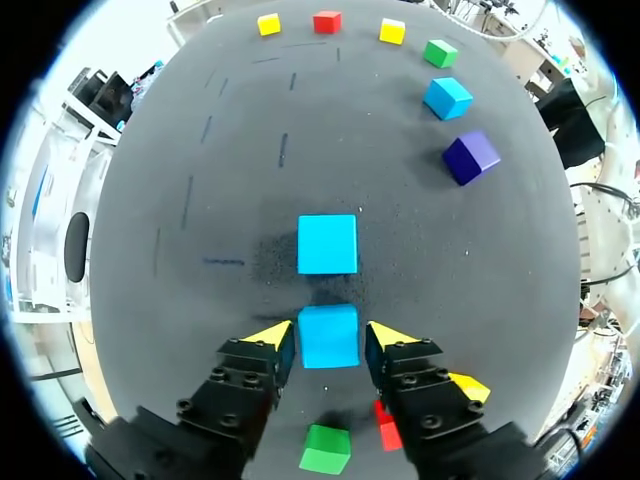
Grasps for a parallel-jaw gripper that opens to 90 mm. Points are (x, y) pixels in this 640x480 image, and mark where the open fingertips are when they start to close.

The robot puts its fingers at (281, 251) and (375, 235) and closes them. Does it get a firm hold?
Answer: Yes

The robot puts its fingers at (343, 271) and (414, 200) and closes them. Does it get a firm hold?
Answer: No

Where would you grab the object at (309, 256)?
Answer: [[286, 249], [371, 248]]

